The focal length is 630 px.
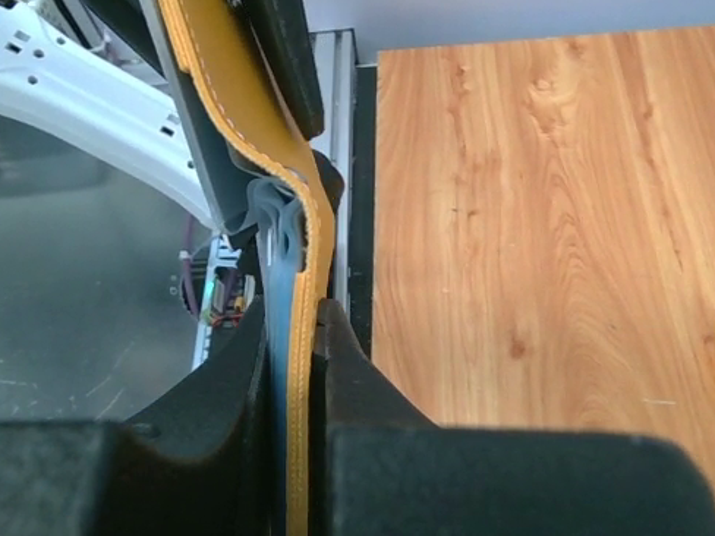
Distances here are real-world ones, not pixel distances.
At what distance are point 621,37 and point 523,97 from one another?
0.129m

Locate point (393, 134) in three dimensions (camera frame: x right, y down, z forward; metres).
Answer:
(0.035, -0.133, 0.621)

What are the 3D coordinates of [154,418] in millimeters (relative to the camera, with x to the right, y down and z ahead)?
(-25, 19, 78)

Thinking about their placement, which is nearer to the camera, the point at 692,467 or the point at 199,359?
the point at 692,467

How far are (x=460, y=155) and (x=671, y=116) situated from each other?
198 millimetres

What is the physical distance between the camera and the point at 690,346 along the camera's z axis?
1.606 ft

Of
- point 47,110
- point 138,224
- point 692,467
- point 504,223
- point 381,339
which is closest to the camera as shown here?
point 692,467

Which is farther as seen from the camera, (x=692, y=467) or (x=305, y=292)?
(x=305, y=292)

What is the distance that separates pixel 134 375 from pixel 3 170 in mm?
307

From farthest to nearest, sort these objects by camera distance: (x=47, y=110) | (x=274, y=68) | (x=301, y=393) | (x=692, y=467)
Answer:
(x=47, y=110) → (x=274, y=68) → (x=301, y=393) → (x=692, y=467)

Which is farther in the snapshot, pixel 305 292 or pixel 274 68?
pixel 274 68

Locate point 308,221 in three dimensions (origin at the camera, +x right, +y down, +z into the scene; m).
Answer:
(-0.008, -0.008, 0.105)

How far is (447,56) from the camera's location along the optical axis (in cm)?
66.3

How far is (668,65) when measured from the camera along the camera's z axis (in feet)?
2.031

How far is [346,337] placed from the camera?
116mm

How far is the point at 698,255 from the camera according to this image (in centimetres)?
52.3

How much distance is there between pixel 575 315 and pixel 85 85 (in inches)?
15.64

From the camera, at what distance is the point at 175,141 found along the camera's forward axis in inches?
15.63

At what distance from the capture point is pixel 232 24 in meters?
0.124

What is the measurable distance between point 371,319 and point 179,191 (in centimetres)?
20.0

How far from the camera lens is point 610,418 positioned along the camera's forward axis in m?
0.472

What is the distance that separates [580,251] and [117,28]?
44.7 cm

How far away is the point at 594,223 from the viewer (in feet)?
1.799
